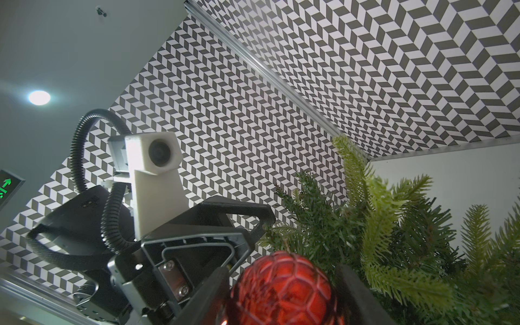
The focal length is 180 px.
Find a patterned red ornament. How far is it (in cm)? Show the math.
Location: (280, 287)
Opposite edges: (232, 287), (331, 287)
Apparent size = 331 - 232 = 99 px
Real size ≈ 4.0 cm
Distance = focal length · real size / apparent size = 180 · 4.0 / 99 = 7.3 cm
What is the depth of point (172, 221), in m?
0.161
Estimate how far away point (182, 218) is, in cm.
16.6
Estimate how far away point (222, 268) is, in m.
0.077
